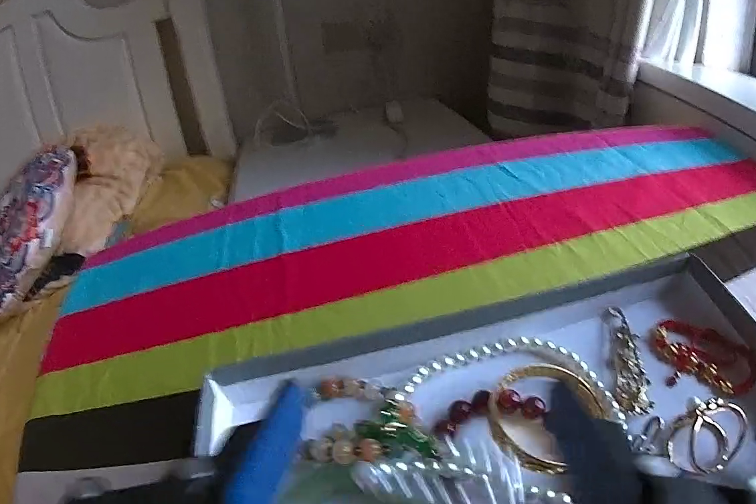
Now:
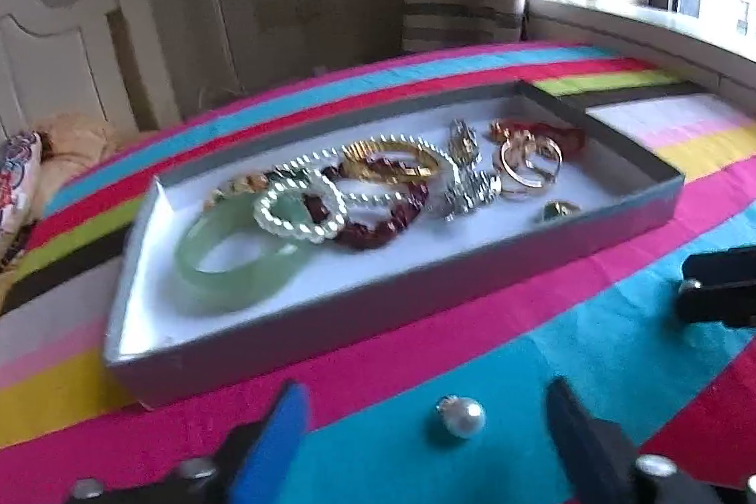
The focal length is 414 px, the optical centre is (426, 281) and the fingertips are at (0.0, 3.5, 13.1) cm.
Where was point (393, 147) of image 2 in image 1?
[539, 371]
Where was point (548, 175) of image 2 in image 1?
[727, 441]
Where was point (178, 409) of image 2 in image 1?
out of view
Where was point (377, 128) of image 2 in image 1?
[516, 327]
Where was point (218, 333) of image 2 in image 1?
out of view
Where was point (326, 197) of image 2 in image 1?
[465, 486]
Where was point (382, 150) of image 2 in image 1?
[529, 379]
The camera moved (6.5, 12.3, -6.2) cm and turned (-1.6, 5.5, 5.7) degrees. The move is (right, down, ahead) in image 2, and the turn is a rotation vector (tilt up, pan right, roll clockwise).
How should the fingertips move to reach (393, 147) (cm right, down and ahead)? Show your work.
In image 1: (539, 371)
Lens distortion: small
Corrected for the turn = (539, 371) rotated by (1.6, -5.5, -5.7) degrees = (504, 348)
Shift in y = 348 - 147 = 201 px
Pixels from centre = 348 - 281 = 67 px
Depth = (focal length * move down - pixels from centre * move ahead) / shift = (414 * 12.3 - 67 * (-6.2)) / 201 = (5092.2 - (-415.4)) / 201 = 5507.6 / 201 = 27.4 cm
Right of the camera ~ -2.3 cm
Down from the camera ~ -9.2 cm
Offset = (right, down, depth) - fingertips = (-2.3, -9.2, 27.4) - (0.0, 3.5, 13.1) = (-2.3, -12.7, 14.3) cm
Would closing now pinch that exact spot? no
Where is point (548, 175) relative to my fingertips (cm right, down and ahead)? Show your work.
In image 1: (727, 441)
Lens distortion: too large to triangulate
Depth ~ 23.7 cm
Right of the camera ~ 7.4 cm
Down from the camera ~ -6.4 cm
Offset = (right, down, depth) - fingertips = (7.4, -6.4, 23.7) - (0.0, 3.5, 13.1) = (7.4, -9.9, 10.6) cm
Would closing now pinch that exact spot? no
